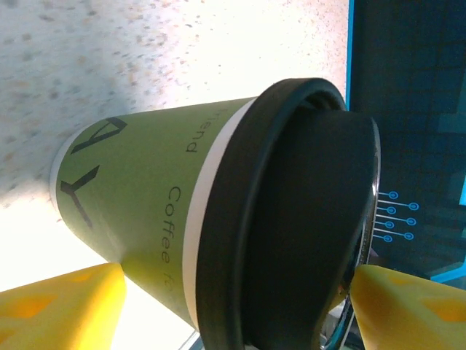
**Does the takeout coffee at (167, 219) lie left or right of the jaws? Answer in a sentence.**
Aligning the TCP with the takeout coffee at (167, 219) requires a shift to the left.

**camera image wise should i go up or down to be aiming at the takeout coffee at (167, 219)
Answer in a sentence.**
For the jaws to point directly at the takeout coffee at (167, 219), the camera frame direction is up.

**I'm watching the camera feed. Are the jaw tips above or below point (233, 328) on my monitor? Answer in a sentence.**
The jaw tips appear above point (233, 328) in the image.

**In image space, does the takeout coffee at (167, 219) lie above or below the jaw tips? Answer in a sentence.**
The takeout coffee at (167, 219) appears above the jaw tips in the photo.

